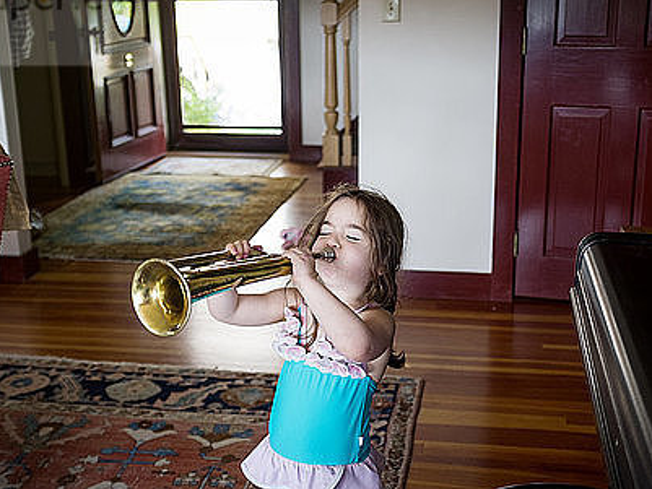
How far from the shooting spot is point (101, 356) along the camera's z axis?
134 inches

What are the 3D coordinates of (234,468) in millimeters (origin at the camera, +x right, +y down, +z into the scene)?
(-241, 595, 2579)

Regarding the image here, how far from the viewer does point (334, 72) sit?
5.25m

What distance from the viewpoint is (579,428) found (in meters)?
2.79

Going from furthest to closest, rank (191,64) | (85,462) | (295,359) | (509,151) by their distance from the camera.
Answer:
1. (191,64)
2. (509,151)
3. (85,462)
4. (295,359)

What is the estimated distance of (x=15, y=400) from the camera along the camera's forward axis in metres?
3.04

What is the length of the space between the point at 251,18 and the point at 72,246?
2.85 meters

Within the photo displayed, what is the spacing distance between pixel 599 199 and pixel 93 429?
2.05 meters

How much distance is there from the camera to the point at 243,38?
23.1 ft

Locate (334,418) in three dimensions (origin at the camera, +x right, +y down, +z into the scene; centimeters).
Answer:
(1, 30, 165)

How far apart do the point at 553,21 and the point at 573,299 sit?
194 cm

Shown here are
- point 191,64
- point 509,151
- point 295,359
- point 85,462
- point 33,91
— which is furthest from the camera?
point 191,64

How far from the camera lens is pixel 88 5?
5.76m

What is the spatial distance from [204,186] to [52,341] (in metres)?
2.56

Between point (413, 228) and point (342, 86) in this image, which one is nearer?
point (413, 228)

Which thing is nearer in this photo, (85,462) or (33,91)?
(85,462)

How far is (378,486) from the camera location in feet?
5.56

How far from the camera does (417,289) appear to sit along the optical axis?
3960mm

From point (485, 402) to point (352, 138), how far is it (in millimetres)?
2352

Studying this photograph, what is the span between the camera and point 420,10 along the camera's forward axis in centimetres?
369

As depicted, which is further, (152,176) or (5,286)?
(152,176)

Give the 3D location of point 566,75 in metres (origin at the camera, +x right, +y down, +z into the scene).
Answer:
(0.89, -0.63, 3.62)

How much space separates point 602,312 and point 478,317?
2164mm
